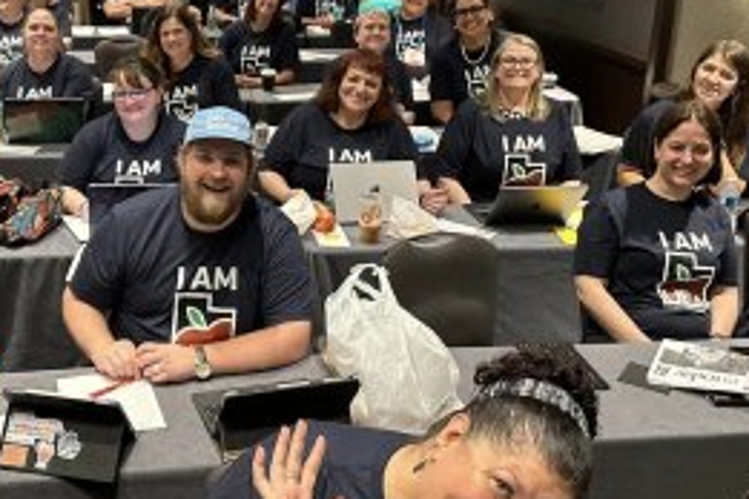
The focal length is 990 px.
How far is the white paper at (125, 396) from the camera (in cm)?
221.7
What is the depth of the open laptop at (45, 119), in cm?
424.2
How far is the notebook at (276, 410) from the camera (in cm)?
202.7
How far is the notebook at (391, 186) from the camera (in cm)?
353.5
